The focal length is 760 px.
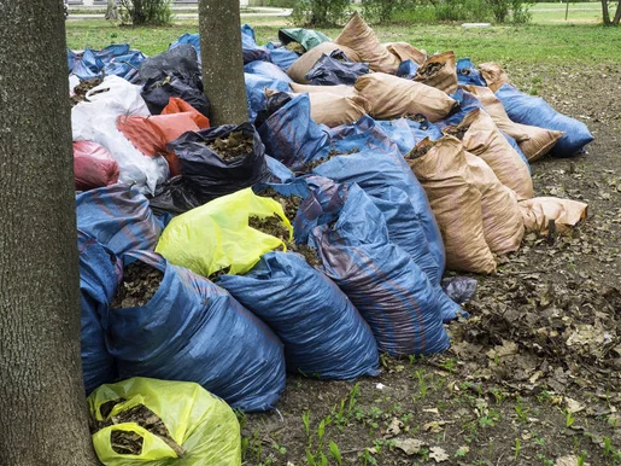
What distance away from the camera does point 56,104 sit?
83.3 inches

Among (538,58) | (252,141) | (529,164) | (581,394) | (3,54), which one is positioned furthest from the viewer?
(538,58)

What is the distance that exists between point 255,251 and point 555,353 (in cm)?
140

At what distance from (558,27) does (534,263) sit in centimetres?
1736

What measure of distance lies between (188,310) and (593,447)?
1.57m

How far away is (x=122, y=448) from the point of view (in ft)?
7.94

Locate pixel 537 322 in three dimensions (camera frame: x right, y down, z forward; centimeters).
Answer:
(107, 42, 358)

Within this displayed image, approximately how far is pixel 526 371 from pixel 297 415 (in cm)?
103

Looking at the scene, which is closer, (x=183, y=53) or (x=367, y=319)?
(x=367, y=319)

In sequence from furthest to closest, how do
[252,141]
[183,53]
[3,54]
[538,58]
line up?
[538,58], [183,53], [252,141], [3,54]

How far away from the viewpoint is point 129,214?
3173mm

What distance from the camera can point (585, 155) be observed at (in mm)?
6681

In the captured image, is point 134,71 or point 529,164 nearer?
point 134,71

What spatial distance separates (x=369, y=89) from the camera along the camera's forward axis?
218 inches

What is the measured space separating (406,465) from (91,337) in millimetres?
1203

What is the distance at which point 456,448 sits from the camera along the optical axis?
280 centimetres

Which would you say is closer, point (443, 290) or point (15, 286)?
point (15, 286)

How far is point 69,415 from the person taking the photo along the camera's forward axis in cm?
232

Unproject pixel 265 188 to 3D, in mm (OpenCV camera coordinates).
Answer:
(-224, -221, 3824)

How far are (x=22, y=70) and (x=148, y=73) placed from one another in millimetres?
2989

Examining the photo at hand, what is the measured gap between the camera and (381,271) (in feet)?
11.1

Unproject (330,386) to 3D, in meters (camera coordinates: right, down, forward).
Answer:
(0.09, 0.64, 3.16)

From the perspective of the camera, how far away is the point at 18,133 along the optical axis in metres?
2.04
